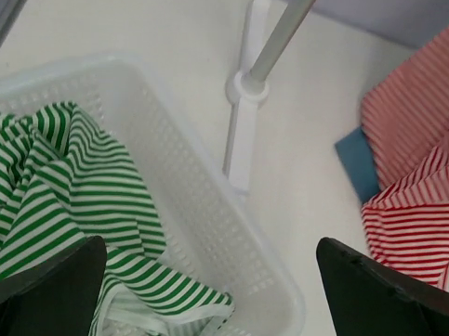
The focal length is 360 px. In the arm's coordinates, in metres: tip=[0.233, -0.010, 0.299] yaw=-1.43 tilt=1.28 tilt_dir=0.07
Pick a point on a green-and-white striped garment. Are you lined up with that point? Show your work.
Green-and-white striped garment: at (45, 181)
Spot straight below the gripper: (158, 304)
Offset right in the image ≈ -0.103 m
Offset up in the image ≈ 0.085 m
Image right, in the arm's axes = (cos(yaw), sin(yaw)) = (cos(-1.43), sin(-1.43)) = (0.140, -0.990)
Image up, in the arm's axes = (-sin(yaw), cos(yaw)) = (0.990, 0.140)
Move = offset right * image right + offset up * image up = -0.103 * (0.140, -0.990) + 0.085 * (0.990, 0.140) = (0.070, 0.114) m
New position = tip + move = (0.233, -0.010) + (0.070, 0.114) = (0.303, 0.104) m
Distance to move = sqrt(0.070^2 + 0.114^2) = 0.134 m
Lined up (within 0.02 m)? 0.134 >= 0.02, so no
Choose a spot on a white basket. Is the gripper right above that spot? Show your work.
White basket: at (216, 244)
Spot straight below the gripper: (158, 304)
Offset right in the image ≈ 0.061 m
Offset up in the image ≈ 0.070 m
Image right, in the arm's axes = (cos(yaw), sin(yaw)) = (cos(-1.43), sin(-1.43)) = (0.140, -0.990)
Image up, in the arm's axes = (-sin(yaw), cos(yaw)) = (0.990, 0.140)
Move = offset right * image right + offset up * image up = 0.061 * (0.140, -0.990) + 0.070 * (0.990, 0.140) = (0.078, -0.051) m
New position = tip + move = (0.233, -0.010) + (0.078, -0.051) = (0.311, -0.061) m
Distance to move = sqrt(0.078^2 + (-0.051)^2) = 0.093 m
Lined up (within 0.02 m)? 0.093 >= 0.02, so no
